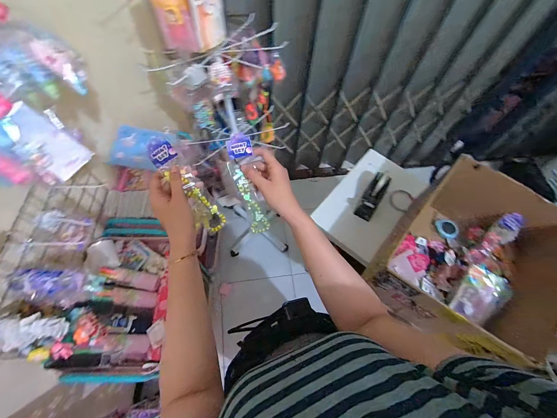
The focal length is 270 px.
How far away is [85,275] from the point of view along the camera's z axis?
1.993ft

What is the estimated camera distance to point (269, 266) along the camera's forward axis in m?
1.490

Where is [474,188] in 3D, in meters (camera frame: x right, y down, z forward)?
(0.577, -0.060, 0.787)

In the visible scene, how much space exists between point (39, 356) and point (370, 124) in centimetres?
153.8

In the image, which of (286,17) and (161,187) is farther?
(286,17)

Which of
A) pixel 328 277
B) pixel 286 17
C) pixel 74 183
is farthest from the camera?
pixel 286 17

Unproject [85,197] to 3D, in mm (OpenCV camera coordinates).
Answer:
(-587, -34, 815)

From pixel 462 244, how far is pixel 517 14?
965 millimetres

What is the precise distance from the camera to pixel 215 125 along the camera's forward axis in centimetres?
101.7

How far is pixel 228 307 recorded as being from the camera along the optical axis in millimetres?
1397

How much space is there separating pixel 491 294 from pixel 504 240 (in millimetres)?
185

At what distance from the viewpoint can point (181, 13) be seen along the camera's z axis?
54.1 cm

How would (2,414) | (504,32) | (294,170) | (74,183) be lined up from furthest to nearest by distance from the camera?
1. (294,170)
2. (504,32)
3. (74,183)
4. (2,414)

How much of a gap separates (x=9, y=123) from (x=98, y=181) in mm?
476

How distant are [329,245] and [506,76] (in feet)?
6.025

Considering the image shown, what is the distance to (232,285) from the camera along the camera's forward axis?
1442mm

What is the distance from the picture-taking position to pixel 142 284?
2.587ft

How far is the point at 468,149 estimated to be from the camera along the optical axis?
219.5 centimetres

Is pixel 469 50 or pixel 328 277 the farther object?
pixel 469 50

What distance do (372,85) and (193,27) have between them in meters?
0.888

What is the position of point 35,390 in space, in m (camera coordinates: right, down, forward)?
(-0.579, 0.434, 0.639)

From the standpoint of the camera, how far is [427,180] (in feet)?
6.149

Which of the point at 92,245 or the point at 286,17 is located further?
the point at 286,17
